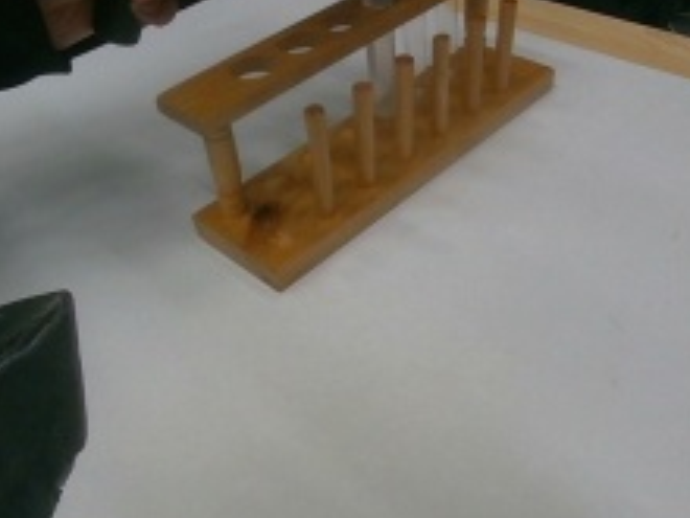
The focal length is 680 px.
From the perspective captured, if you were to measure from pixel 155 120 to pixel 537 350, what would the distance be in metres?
0.301

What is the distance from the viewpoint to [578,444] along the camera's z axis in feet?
0.836

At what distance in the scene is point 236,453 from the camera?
0.265 meters

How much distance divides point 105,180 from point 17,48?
126mm

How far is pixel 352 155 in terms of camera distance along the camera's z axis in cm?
37.6

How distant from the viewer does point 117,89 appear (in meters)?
0.498

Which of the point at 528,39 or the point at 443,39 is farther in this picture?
the point at 528,39

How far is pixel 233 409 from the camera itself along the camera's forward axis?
0.281 meters

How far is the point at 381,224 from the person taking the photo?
35.9 cm

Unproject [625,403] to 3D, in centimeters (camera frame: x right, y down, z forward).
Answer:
(11.0, 5.7, 26.6)

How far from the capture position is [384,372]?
0.289 metres

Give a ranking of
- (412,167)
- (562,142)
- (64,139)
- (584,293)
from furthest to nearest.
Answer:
(64,139), (562,142), (412,167), (584,293)

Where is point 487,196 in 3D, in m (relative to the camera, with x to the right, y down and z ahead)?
(0.077, -0.034, 0.369)

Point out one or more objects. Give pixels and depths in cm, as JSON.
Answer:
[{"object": "rack", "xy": [355, 108], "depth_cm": 32.8}]

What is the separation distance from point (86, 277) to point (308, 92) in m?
0.203

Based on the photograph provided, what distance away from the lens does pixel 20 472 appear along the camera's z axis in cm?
7.1

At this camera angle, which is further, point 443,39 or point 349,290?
point 443,39

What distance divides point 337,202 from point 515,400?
0.448 ft
